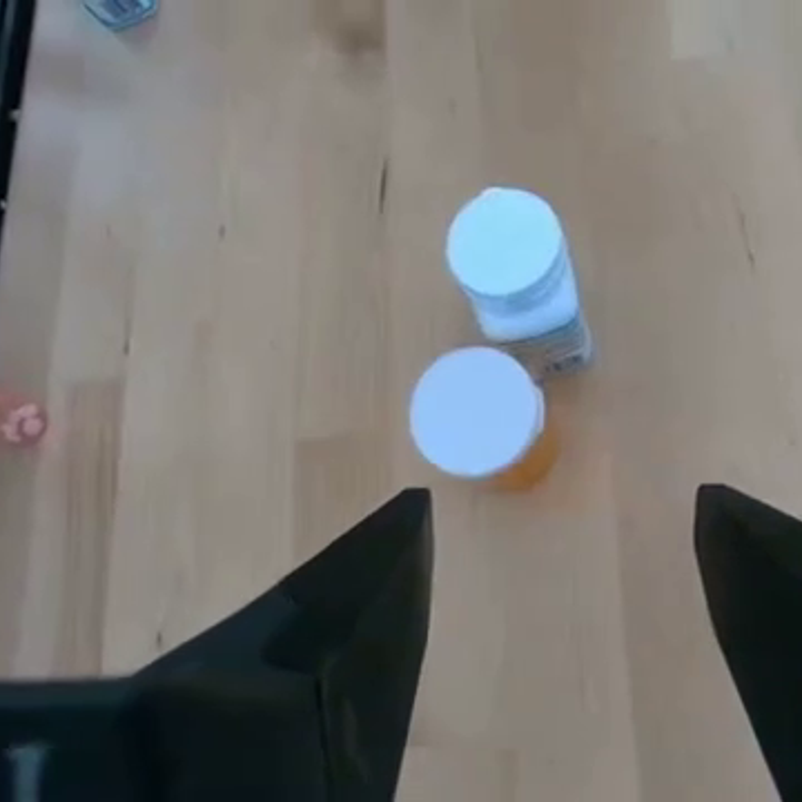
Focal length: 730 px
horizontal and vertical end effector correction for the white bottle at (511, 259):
10 mm left / 15 mm up
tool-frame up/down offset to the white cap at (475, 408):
34 mm down
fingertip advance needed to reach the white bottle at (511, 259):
143 mm
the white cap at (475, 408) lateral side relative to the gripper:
left
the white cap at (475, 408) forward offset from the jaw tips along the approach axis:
133 mm
